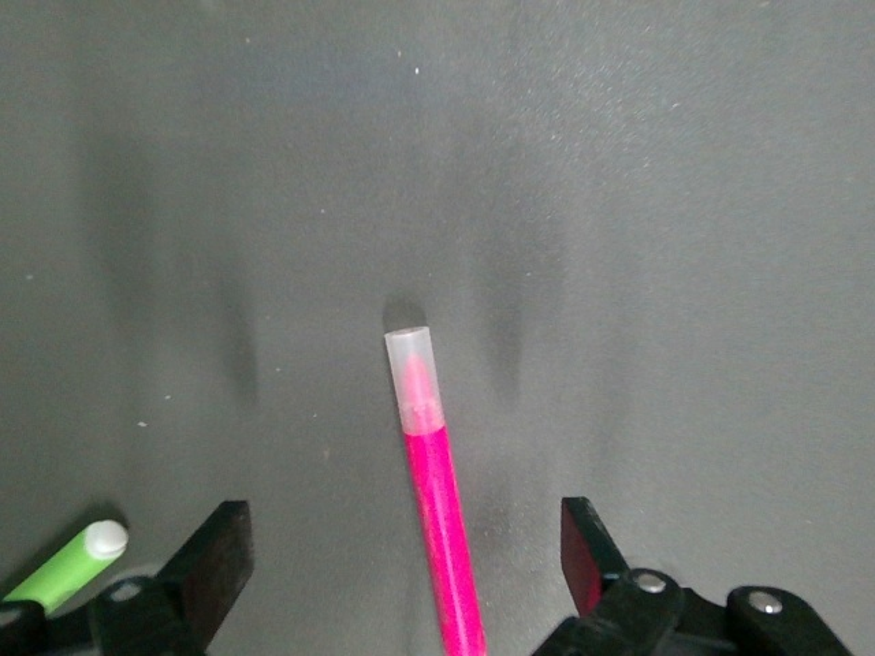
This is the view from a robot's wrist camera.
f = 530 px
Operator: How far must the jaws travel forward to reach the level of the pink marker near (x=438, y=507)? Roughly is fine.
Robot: 23 mm
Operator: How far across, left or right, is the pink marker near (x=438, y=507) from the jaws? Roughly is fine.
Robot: Right 9 mm
